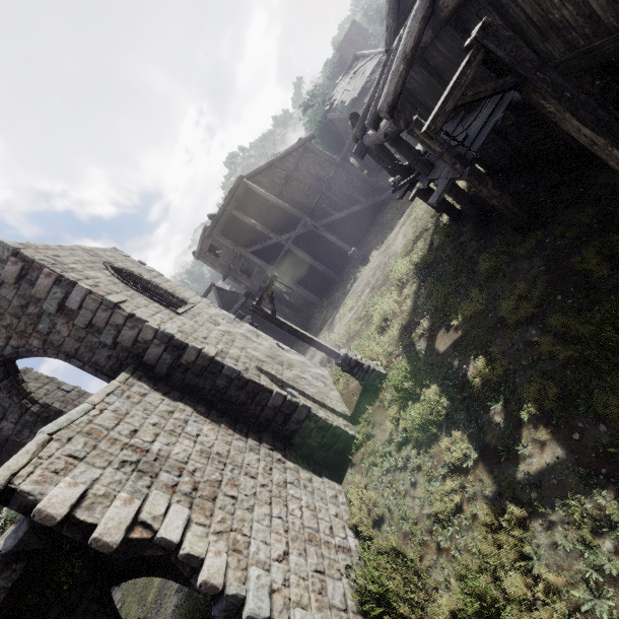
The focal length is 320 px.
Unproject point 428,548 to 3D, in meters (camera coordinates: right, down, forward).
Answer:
(2.32, 4.66, 6.43)

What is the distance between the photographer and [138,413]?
293 inches

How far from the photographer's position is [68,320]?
29.1 ft

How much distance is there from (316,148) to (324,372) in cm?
1839

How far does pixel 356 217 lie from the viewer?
1039 inches

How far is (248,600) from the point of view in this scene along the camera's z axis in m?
4.97

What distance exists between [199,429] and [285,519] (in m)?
2.93

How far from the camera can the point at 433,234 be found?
1501cm

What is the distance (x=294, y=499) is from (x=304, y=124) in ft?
116

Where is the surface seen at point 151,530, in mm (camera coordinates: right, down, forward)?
(-2514, 3507, 5165)

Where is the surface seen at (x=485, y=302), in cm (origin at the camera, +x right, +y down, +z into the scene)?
(487, -19, 906)

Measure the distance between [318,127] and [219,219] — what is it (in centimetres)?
1527

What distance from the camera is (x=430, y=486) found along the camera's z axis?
7.16m

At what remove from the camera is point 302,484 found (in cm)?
859

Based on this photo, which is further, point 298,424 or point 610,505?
point 298,424

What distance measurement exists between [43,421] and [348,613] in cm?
919

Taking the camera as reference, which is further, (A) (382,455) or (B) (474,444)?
(A) (382,455)

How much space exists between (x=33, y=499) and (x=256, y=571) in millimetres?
3569

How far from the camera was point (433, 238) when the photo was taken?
14.6m

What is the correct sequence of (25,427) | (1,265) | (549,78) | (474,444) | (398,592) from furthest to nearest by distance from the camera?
(25,427) → (1,265) → (474,444) → (398,592) → (549,78)

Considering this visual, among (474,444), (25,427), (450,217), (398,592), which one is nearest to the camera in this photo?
(398,592)

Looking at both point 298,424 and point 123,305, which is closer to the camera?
point 123,305

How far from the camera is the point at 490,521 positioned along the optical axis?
5.65 metres
